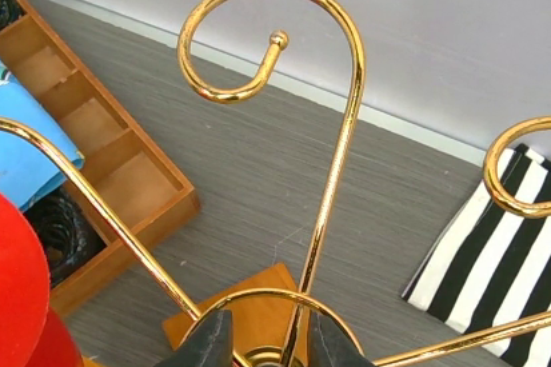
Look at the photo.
Question: Tell me the sideways distance I'd have to cover to line up with the wooden tray at pixel (143, 186).
(1) left by 12.7 centimetres
(2) right by 12.7 centimetres
Answer: (1) left by 12.7 centimetres

Question: What's the distance from the claw tips to the striped cloth at pixel (499, 268)?
(1) 80.1 centimetres
(2) 19.2 centimetres
(3) 163.5 centimetres
(4) 39.3 centimetres
Answer: (4) 39.3 centimetres

Question: How far must the jaws travel forward to reach the level of the wooden tray at pixel (143, 186)?
(1) 11.3 centimetres
(2) 18.3 centimetres
(3) 48.4 centimetres
(4) 29.8 centimetres
Answer: (4) 29.8 centimetres

